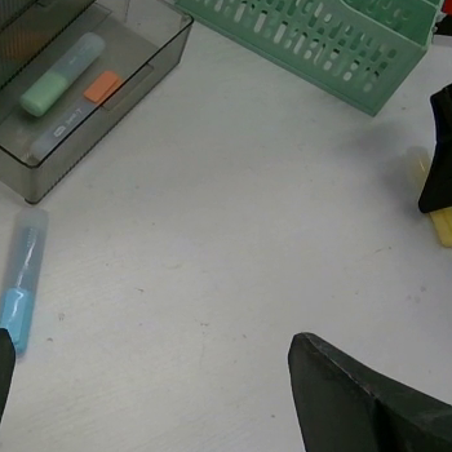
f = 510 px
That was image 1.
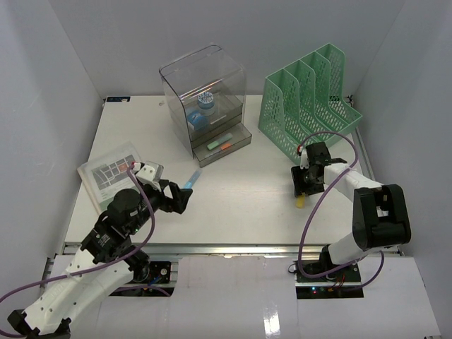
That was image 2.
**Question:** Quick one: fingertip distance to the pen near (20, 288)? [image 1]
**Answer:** around 238 millimeters

